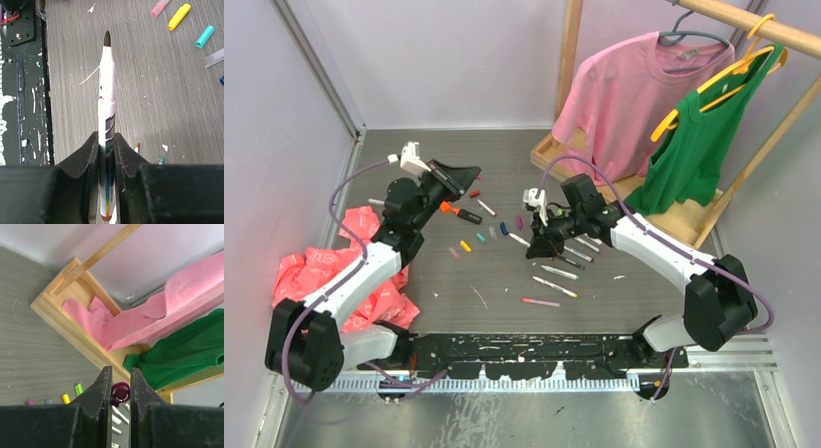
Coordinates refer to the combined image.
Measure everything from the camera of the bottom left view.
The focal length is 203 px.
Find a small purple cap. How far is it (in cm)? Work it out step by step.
Pixel: (120, 393)
Opposite edges: (120, 382), (120, 403)
Span in pixels = 403 - 382 = 21 px
True span: about 1.3 cm
Depth = focal length * true span / span in pixels = 203 * 1.3 / 21 = 12.6 cm
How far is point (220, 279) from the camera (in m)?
0.310
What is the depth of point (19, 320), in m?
0.417
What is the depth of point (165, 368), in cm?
58.7
